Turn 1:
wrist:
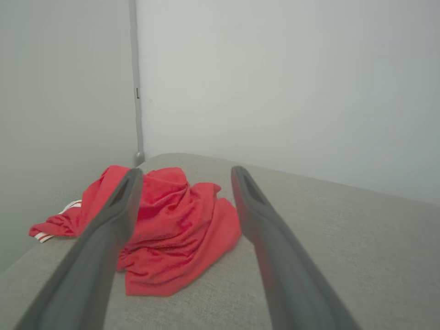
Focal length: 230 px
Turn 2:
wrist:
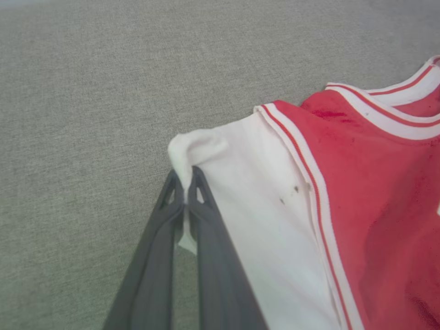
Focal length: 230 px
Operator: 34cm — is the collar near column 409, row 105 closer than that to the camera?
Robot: yes
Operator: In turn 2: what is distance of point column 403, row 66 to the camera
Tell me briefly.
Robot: Roughly 23.5cm from the viewpoint.
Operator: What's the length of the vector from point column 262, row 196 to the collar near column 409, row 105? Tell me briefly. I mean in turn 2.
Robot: Around 17.4cm, point to point.
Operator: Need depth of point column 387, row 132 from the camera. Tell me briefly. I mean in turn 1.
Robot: Estimated at 58.8cm.
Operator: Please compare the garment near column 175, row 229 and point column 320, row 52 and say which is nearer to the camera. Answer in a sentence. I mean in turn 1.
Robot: I'd say the garment near column 175, row 229.
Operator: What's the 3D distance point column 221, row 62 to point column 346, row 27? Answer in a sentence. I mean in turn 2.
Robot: My estimate is 15.5cm.
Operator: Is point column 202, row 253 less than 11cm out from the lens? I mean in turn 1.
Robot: no
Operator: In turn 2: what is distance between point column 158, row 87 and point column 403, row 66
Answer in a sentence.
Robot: They're about 24.6cm apart.
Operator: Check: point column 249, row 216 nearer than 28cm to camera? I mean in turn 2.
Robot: yes
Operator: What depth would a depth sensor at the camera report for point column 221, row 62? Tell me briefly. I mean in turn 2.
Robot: Maybe 19.8cm.
